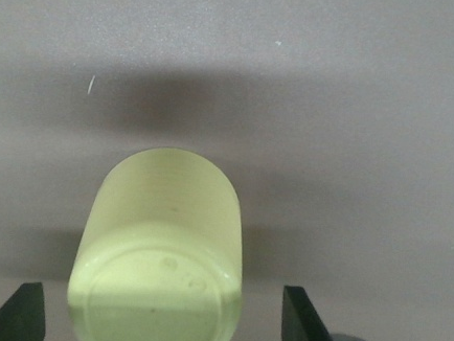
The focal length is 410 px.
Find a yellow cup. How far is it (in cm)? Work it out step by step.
Location: (155, 297)
Opposite edges: (74, 265), (241, 265)
Size in the image = 241 - 74 = 167 px
Actual size ~ 5.4 cm
Depth = focal length * actual size / size in the image = 410 * 5.4 / 167 = 13.3 cm
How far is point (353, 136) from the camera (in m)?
0.203
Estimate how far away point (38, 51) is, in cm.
19.4
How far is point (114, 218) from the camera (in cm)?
13.5
